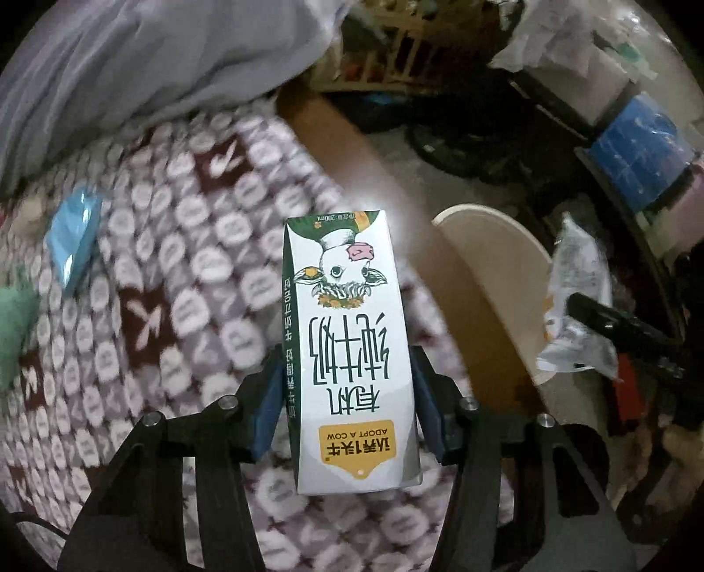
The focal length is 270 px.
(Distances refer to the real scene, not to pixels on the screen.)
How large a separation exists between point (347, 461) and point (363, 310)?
0.194 ft

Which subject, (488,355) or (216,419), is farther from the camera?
(488,355)

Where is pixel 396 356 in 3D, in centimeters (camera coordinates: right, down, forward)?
(1.8, 2.6, 10.1)

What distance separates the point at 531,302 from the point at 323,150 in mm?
399

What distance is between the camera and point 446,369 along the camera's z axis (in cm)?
14.2

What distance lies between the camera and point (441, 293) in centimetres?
18.2

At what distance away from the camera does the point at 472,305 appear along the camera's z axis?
0.183m

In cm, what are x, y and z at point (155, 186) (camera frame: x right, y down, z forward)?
(-16.9, -8.9, 18.1)

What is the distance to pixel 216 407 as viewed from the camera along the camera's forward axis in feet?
0.240

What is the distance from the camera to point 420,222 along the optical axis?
208 mm

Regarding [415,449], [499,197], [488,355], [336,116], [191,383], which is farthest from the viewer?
[499,197]

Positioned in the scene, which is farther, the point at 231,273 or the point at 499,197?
the point at 499,197

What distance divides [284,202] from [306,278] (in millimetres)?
101

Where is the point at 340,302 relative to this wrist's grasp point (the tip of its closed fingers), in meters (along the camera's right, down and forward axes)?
(-0.003, -0.029, -0.023)

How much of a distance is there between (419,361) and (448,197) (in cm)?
94.1

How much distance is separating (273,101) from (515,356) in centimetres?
34.7

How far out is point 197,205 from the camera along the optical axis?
17.6 cm

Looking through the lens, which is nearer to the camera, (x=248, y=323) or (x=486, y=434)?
(x=486, y=434)

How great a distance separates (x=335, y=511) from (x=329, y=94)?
109.3 cm

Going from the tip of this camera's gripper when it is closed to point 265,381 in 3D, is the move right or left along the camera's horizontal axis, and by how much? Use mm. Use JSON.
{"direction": "left", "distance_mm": 30}

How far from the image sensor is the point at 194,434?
0.064 meters

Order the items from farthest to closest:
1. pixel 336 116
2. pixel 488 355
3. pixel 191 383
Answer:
pixel 336 116
pixel 488 355
pixel 191 383

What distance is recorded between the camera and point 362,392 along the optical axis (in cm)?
9.5

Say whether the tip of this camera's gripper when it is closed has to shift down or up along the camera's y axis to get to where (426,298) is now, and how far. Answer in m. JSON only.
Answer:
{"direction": "up", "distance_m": 0.028}

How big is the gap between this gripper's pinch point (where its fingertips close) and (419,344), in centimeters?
4.1

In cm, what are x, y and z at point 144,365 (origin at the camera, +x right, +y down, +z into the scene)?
(-12.4, 4.8, 12.6)

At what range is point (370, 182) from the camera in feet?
0.717
